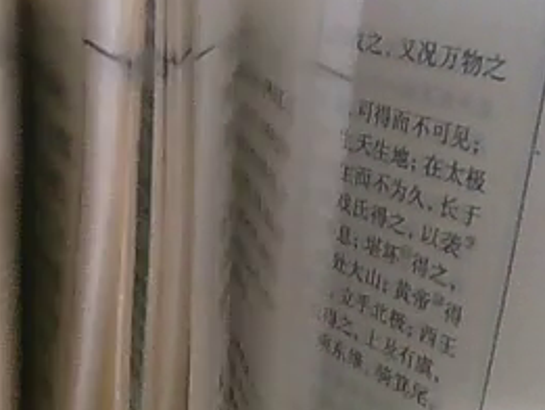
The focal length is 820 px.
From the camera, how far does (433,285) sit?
0.414ft

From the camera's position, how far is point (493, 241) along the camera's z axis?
11.8 cm

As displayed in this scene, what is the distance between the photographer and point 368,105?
5.18 inches

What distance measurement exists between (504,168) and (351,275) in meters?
0.034

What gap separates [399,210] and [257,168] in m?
0.030

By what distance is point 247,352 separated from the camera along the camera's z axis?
156 mm

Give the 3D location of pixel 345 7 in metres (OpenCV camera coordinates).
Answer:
(0.012, -0.031, 0.133)

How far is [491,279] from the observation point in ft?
0.390

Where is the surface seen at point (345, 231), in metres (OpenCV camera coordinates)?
(0.012, 0.005, 0.138)

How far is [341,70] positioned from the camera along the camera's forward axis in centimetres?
13.4

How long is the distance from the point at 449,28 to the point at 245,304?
0.209 ft

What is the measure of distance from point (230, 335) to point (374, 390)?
3.2 cm

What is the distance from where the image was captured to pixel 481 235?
119mm

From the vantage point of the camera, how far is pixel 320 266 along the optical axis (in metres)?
0.142

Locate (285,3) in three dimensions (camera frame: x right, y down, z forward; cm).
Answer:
(0.2, -3.3, 14.1)

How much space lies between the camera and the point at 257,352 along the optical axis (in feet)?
0.507
